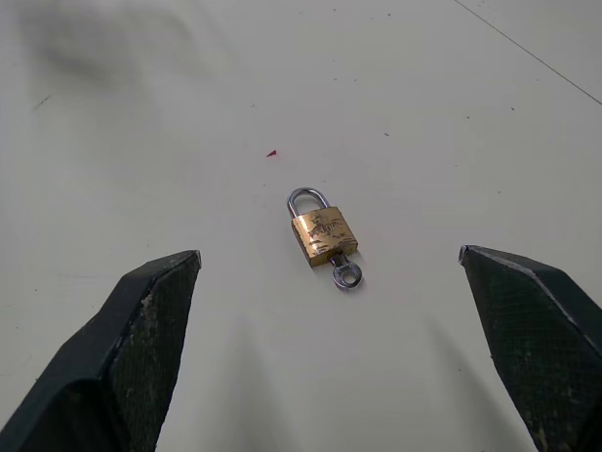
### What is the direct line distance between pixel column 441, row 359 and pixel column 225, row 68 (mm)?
Approx. 225mm.

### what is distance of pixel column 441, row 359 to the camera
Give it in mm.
Approx. 136mm.

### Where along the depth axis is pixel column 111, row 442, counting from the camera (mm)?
Approx. 61mm.

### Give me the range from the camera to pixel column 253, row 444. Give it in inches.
Approx. 4.9in.

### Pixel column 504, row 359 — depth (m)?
Approx. 0.083m.

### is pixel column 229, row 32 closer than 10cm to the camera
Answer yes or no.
No.

